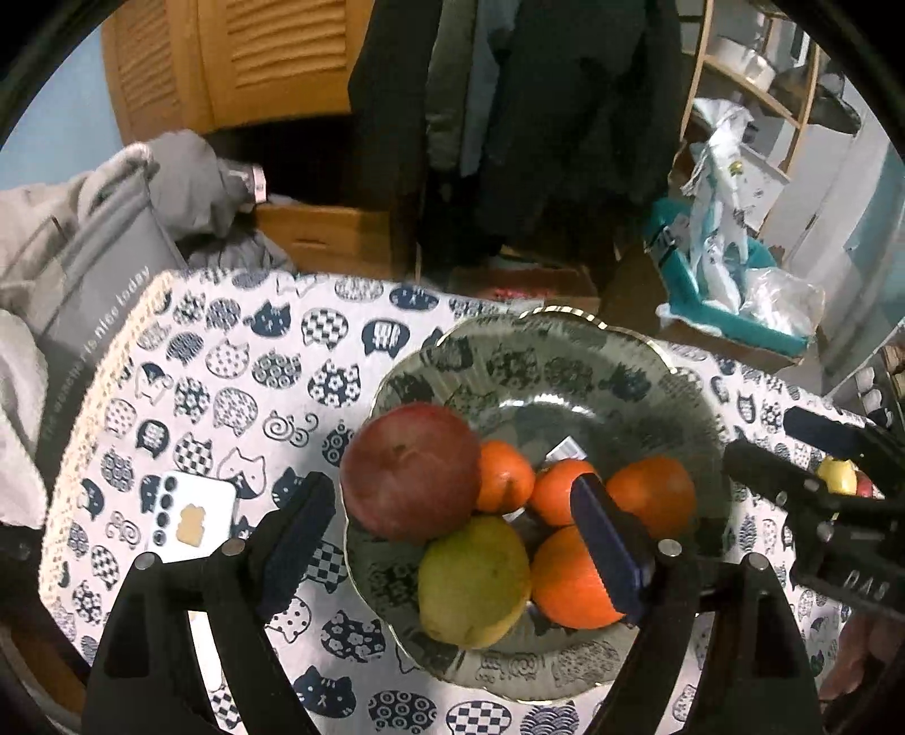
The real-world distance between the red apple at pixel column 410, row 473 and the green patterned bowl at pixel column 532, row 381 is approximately 14 cm.
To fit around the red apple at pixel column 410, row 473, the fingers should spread 7 cm.
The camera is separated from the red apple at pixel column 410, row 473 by 15 cm.
